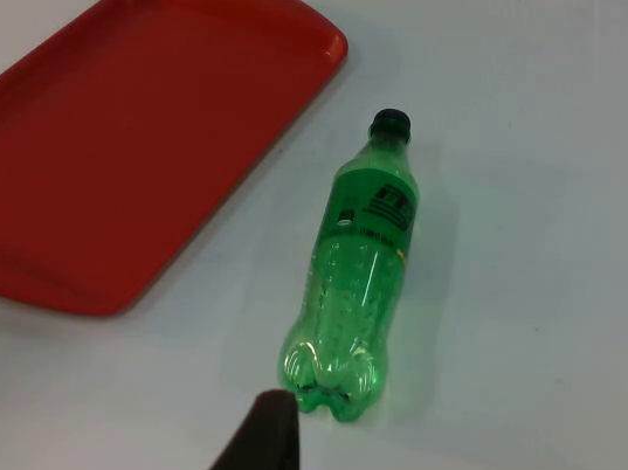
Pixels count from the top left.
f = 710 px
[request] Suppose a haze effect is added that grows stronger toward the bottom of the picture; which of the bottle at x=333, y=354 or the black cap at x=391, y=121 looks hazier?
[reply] The bottle
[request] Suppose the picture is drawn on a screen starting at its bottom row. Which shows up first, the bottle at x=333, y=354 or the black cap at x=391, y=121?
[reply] The bottle
